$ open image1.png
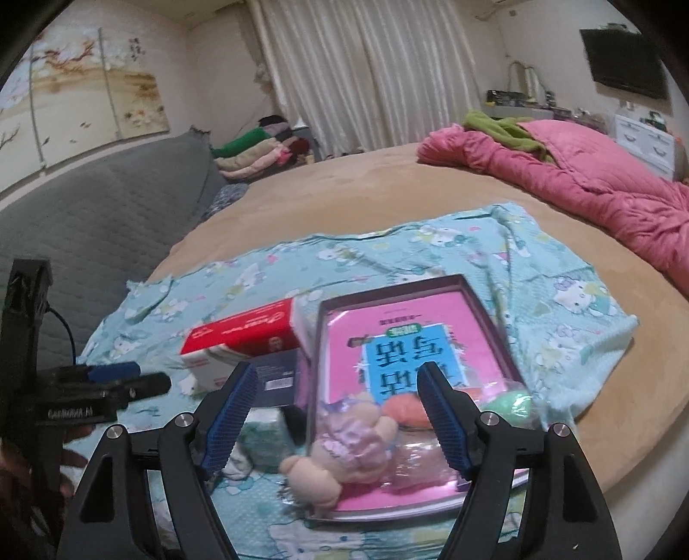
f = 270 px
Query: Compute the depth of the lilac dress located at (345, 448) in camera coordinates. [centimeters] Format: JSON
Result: {"answer_cm": 17.9}
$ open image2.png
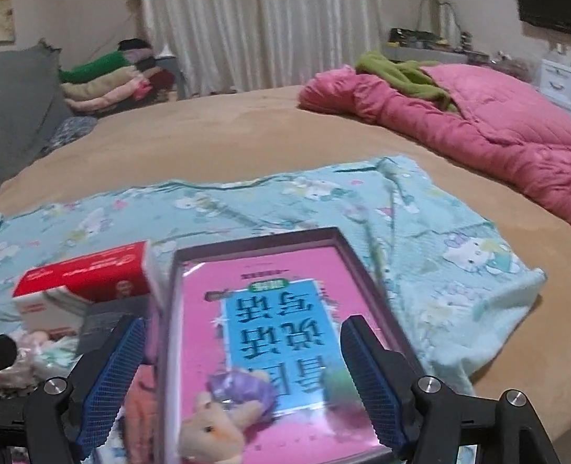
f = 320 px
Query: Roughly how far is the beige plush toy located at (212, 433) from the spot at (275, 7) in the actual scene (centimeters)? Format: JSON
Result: {"answer_cm": 299.8}
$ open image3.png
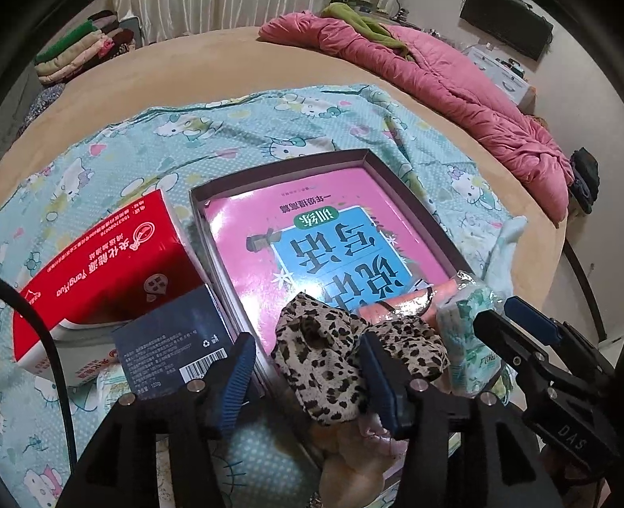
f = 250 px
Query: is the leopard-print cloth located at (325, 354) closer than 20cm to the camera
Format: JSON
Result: {"answer": true}
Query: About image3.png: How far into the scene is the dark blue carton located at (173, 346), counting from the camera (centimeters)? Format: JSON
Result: {"answer_cm": 11.2}
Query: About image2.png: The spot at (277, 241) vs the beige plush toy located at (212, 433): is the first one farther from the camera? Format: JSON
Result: {"answer": true}
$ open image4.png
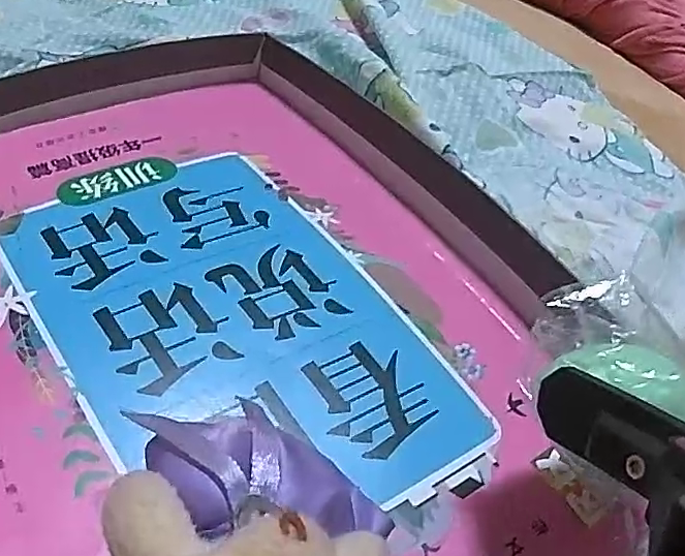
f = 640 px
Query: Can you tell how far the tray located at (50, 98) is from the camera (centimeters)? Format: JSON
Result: {"answer_cm": 26.2}
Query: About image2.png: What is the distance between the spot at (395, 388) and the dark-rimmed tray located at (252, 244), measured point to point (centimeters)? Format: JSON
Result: {"answer_cm": 35.7}
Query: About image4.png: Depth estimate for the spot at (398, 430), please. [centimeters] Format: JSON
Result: {"answer_cm": 18.8}
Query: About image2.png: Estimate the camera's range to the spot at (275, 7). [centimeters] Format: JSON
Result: {"answer_cm": 233.5}
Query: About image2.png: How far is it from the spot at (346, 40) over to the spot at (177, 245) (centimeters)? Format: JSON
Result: {"answer_cm": 295.6}
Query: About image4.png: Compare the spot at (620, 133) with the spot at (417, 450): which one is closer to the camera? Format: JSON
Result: {"answer": "spot at (417, 450)"}
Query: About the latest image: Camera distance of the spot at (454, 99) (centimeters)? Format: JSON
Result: {"answer_cm": 36.8}
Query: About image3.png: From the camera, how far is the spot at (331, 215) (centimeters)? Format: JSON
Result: {"answer_cm": 25.3}
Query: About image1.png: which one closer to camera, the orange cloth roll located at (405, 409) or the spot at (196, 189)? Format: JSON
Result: {"answer": "orange cloth roll located at (405, 409)"}
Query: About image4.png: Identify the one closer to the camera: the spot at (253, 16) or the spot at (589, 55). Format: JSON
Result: {"answer": "spot at (253, 16)"}
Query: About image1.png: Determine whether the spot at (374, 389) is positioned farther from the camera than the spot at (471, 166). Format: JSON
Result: {"answer": false}
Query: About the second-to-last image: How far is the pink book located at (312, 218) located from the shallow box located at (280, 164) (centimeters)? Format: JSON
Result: {"answer_cm": 6.9}
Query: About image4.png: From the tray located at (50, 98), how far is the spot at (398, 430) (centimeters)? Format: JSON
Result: {"answer_cm": 21.0}
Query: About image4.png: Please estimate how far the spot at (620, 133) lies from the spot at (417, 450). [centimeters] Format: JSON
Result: {"answer_cm": 32.5}
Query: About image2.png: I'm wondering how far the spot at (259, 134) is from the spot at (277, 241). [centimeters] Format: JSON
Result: {"answer_cm": 59.3}
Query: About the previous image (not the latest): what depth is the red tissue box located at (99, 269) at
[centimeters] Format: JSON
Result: {"answer_cm": 10.6}
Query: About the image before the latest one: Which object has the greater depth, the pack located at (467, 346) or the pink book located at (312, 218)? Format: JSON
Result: {"answer": "pink book"}
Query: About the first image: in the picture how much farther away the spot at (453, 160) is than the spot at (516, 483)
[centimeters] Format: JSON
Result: {"answer_cm": 75.3}
